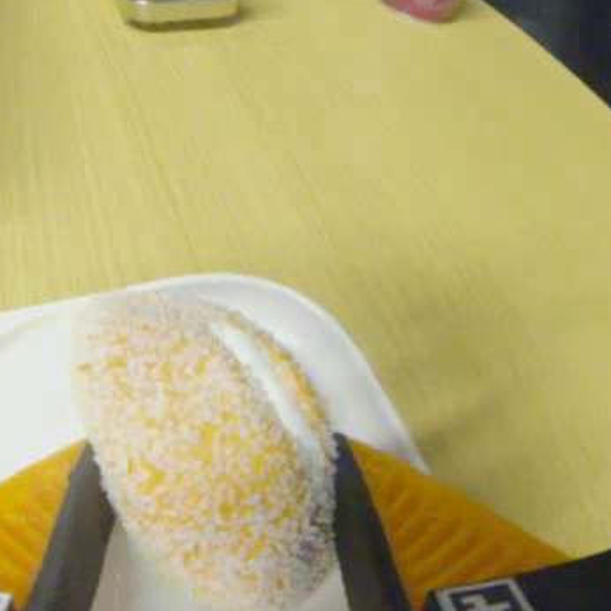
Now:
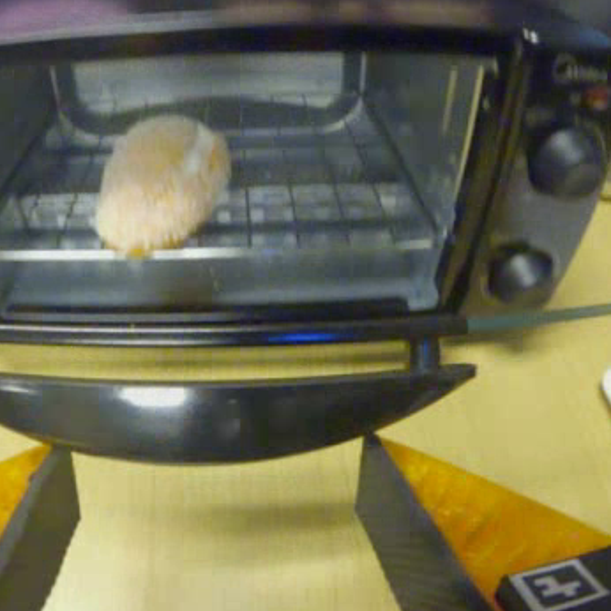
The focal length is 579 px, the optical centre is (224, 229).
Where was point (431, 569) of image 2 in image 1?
on the gripper
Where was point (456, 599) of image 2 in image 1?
on the gripper
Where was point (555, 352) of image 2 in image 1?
out of view
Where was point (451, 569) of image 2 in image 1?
on the gripper
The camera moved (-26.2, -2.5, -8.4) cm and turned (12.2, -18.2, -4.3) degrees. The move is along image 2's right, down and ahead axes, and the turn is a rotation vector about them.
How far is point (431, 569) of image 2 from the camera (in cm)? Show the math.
Same point in image 1: it moves with the camera, so can't triangulate
Depth by eye: about 8.6 cm
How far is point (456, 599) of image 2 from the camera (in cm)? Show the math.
Same point in image 1: it moves with the camera, so can't triangulate
Depth by eye: about 7.2 cm
